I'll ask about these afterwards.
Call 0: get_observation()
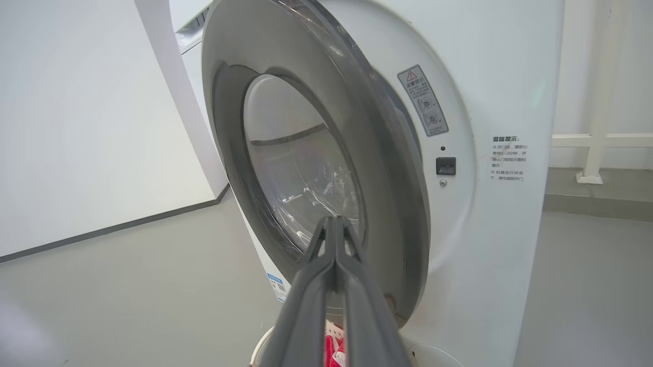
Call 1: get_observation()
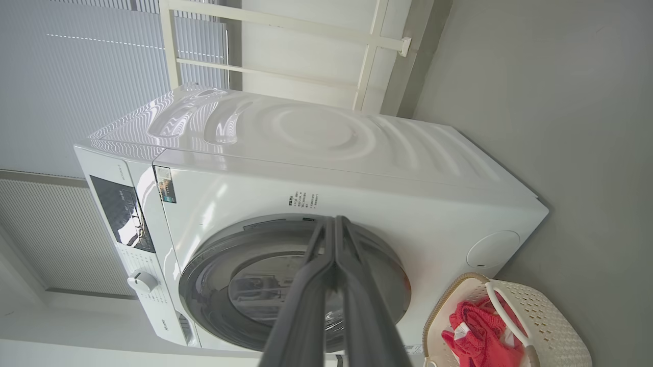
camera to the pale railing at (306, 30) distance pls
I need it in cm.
100.0 cm
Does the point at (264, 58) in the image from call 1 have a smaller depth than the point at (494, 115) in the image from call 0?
no
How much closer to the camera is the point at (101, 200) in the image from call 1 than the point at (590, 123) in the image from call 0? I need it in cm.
36.3 cm
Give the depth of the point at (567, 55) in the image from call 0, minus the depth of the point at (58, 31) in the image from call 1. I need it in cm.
-26.2 cm
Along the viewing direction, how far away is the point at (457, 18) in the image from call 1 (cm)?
82.4 cm
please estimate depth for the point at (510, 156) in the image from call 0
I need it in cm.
23.8 cm
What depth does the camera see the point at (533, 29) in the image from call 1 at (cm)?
52.3 cm
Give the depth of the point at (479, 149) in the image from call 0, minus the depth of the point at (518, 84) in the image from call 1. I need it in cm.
-30.6 cm
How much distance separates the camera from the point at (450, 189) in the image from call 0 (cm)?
30.4 cm
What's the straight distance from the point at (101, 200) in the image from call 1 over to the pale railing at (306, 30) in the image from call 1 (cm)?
91.8 cm
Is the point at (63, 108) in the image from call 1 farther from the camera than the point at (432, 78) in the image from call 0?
yes
